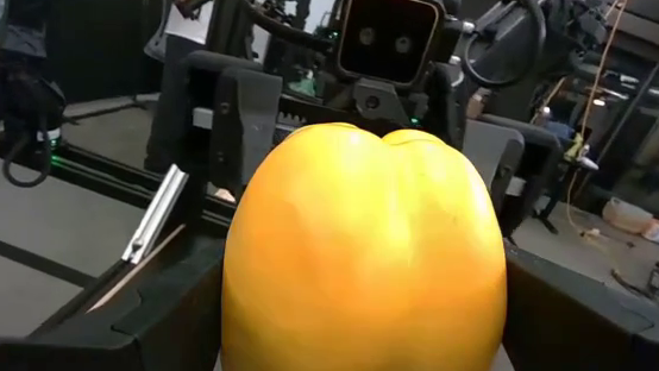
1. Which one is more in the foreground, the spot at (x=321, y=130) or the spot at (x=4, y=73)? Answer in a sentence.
Pretty sure it's the spot at (x=321, y=130).
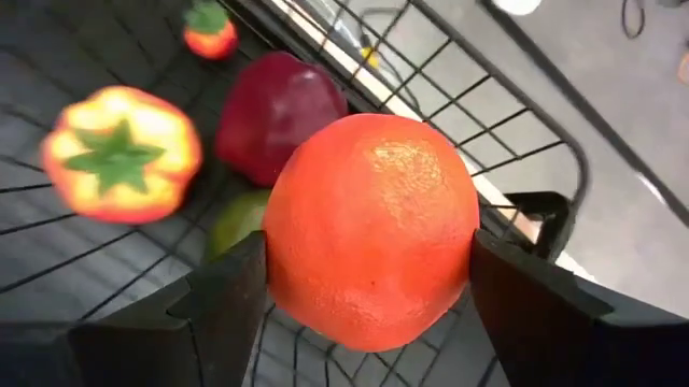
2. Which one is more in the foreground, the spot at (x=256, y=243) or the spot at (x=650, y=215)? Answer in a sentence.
Pretty sure it's the spot at (x=256, y=243).
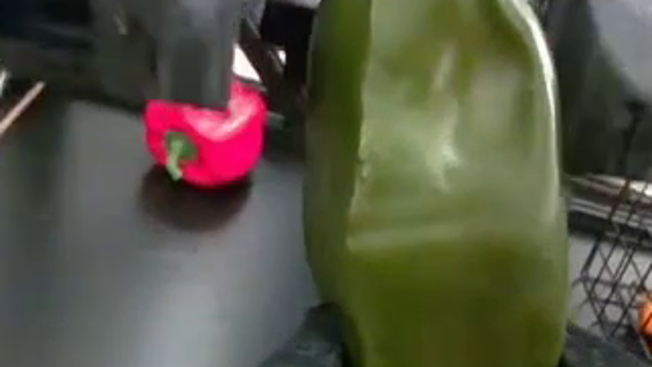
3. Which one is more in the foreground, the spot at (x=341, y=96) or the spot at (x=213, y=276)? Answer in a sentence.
Pretty sure it's the spot at (x=341, y=96).
